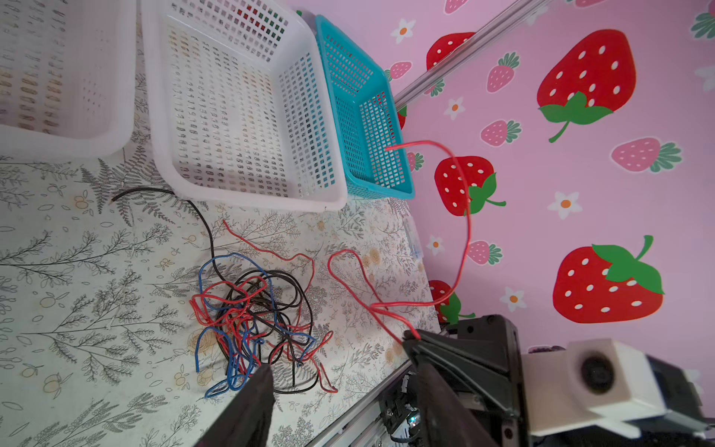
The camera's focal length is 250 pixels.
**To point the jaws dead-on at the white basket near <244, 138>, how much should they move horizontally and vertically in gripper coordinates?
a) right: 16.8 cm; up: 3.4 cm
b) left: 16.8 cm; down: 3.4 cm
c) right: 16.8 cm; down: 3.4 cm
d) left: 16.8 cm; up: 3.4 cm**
d)

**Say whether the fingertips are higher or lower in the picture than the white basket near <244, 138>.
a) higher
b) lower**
b)

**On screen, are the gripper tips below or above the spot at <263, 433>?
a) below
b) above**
b)

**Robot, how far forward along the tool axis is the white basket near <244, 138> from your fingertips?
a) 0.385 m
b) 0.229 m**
a)

